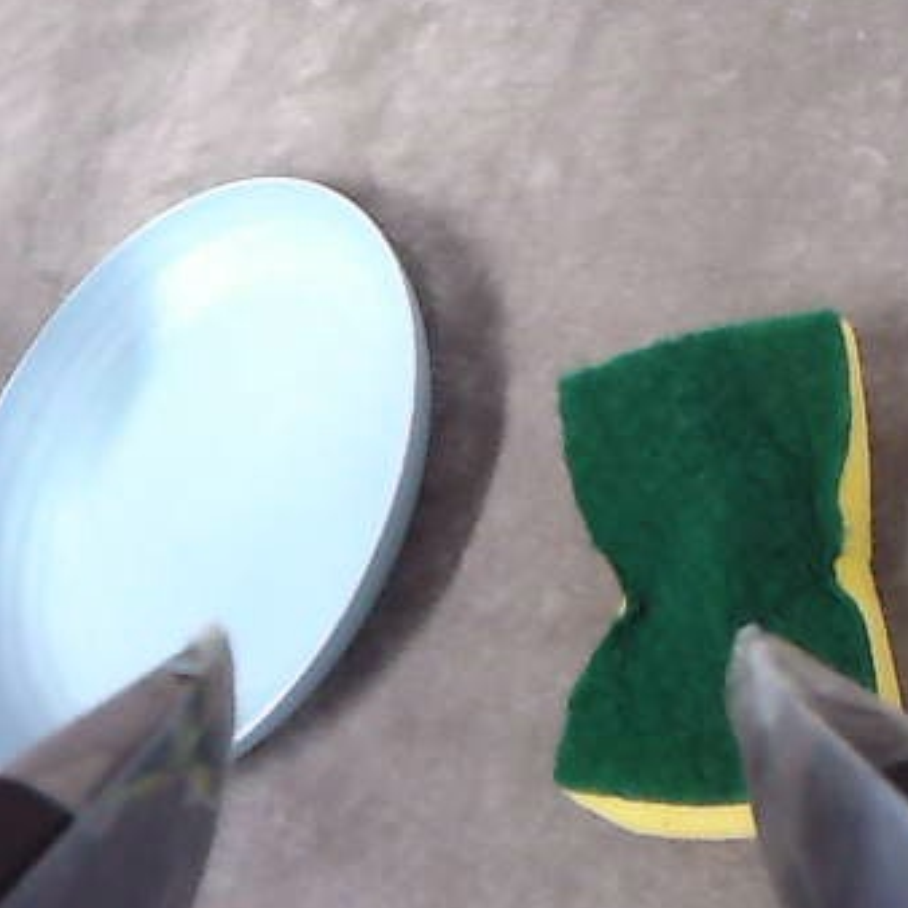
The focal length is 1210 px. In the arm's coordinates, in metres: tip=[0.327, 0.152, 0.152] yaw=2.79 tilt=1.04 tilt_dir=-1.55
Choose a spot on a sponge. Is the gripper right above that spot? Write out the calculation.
Sponge: at (723, 543)
Going straight down, the gripper lands at: (873, 900)
Gap right in the image: about -0.008 m
Gap up in the image: about 0.062 m
Image right, in the arm's axes = (cos(yaw), sin(yaw)) = (cos(2.79), sin(2.79)) = (-0.939, 0.344)
Image up, in the arm's axes = (-sin(yaw), cos(yaw)) = (-0.344, -0.939)
Move = gap right * image right + gap up * image up = -0.008 * (-0.939, 0.344) + 0.062 * (-0.344, -0.939) = (-0.014, -0.061) m
New position = tip + move = (0.327, 0.152) + (-0.014, -0.061) = (0.313, 0.091) m
Length of the move = sqrt((-0.014)^2 + (-0.061)^2) = 0.063 m
Lined up (within 0.02 m)? 0.063 >= 0.02, so no
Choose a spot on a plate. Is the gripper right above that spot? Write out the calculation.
Plate: at (189, 463)
Going straight down, the gripper lands at: (873, 900)
Gap right in the image: about -0.200 m
Gap up in the image: about 0.155 m
Image right, in the arm's axes = (cos(yaw), sin(yaw)) = (cos(2.79), sin(2.79)) = (-0.939, 0.344)
Image up, in the arm's axes = (-sin(yaw), cos(yaw)) = (-0.344, -0.939)
Move = gap right * image right + gap up * image up = -0.200 * (-0.939, 0.344) + 0.155 * (-0.344, -0.939) = (0.134, -0.214) m
New position = tip + move = (0.327, 0.152) + (0.134, -0.214) = (0.461, -0.062) m
Length of the move = sqrt(0.134^2 + (-0.214)^2) = 0.252 m
Lined up (within 0.02 m)? 0.252 >= 0.02, so no
